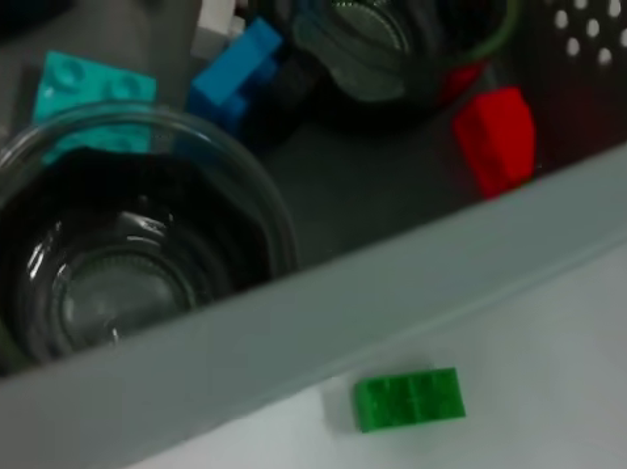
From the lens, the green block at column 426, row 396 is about 243 millimeters away.
